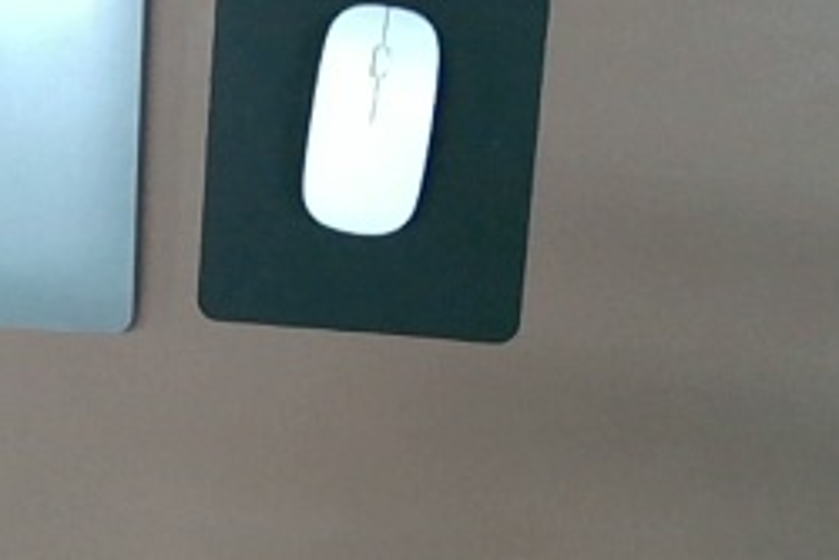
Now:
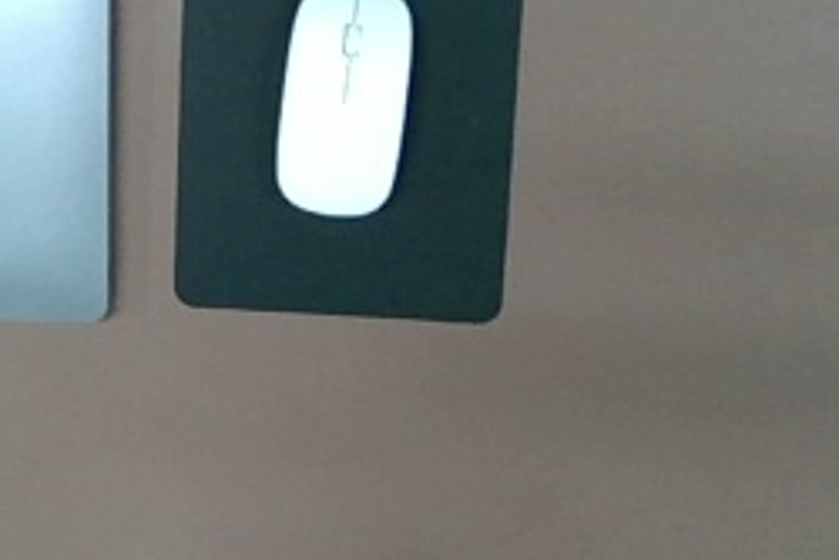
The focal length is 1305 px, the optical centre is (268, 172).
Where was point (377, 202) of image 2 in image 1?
[400, 222]
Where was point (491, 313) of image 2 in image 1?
[509, 333]
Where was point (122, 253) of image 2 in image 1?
[148, 265]
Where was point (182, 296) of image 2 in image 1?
[206, 310]
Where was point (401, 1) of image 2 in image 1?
[428, 25]
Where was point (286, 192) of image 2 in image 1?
[311, 210]
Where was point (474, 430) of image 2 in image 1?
[490, 448]
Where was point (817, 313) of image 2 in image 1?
[827, 339]
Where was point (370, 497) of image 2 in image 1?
[386, 512]
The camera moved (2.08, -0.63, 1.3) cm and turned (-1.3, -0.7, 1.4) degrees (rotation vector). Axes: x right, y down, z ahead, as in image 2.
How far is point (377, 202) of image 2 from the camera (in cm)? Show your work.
In image 1: (400, 222)
Lens distortion: small
Without the rotation = (400, 222) rotated by (1.3, 0.7, -1.4) degrees = (417, 189)
Shift in x = 417 - 377 = 40 px
Pixels from centre = 417 - 268 = 149 px
Depth = (focal length * move right - pixels from centre * move ahead) / shift = (1305 * 2.08 - 149 * 1.3) / 40 = (2714.4 - 193.7) / 40 = 2520.7 / 40 = 63.0 cm
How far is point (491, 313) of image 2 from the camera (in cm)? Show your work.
In image 1: (509, 333)
Lens distortion: small
Without the rotation = (509, 333) rotated by (1.3, 0.7, -1.4) degrees = (528, 297)
Shift in x = 528 - 491 = 37 px
Pixels from centre = 528 - 268 = 260 px
Depth = (focal length * move right - pixels from centre * move ahead) / shift = (1305 * 2.08 - 260 * 1.3) / 37 = (2714.4 - 338) / 37 = 2376.4 / 37 = 64.2 cm
